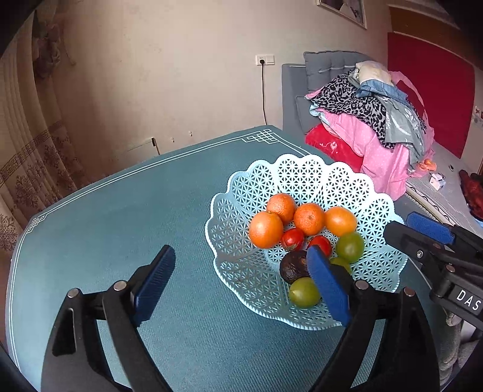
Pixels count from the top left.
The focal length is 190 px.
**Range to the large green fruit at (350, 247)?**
roughly 16.5 cm

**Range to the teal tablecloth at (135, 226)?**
roughly 24.9 cm

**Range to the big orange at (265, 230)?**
roughly 18.6 cm

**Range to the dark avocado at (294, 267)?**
roughly 15.8 cm

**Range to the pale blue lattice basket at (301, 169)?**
roughly 24.9 cm

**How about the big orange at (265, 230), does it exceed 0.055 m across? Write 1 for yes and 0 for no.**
0

